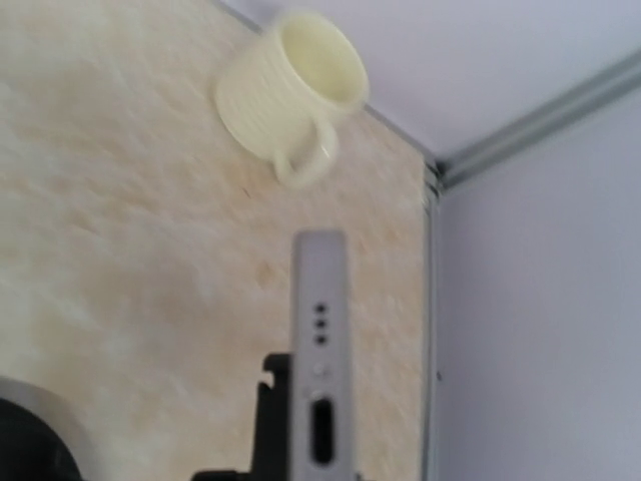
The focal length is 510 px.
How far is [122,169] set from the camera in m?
0.329

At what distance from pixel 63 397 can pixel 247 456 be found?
0.122 meters

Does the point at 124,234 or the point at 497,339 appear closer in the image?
the point at 124,234

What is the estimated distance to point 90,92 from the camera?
331mm

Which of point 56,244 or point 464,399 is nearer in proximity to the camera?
point 56,244

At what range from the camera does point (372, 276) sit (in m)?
0.451

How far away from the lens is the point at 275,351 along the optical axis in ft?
1.171

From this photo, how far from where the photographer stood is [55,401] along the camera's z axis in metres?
0.252

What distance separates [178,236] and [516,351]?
13.16 inches

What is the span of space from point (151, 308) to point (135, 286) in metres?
0.017

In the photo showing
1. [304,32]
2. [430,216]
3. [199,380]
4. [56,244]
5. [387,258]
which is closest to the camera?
[56,244]

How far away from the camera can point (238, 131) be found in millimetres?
394

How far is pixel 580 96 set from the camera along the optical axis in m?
0.506

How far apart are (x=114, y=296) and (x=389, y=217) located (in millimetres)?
285

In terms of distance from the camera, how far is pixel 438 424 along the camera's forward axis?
19.05 inches

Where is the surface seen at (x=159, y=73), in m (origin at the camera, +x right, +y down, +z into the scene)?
(-0.121, -0.130, 0.377)

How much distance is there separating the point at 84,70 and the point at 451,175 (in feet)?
1.477

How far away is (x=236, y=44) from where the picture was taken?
1.462ft

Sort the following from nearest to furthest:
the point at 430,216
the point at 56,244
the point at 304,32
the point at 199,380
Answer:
the point at 56,244
the point at 199,380
the point at 304,32
the point at 430,216

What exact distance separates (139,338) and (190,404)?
52 mm

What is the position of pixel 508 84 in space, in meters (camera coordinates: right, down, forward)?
(0.211, -0.171, 0.527)

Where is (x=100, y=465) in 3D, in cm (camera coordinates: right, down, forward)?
(-11.8, 12.3, 25.4)

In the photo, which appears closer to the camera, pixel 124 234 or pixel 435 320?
pixel 124 234
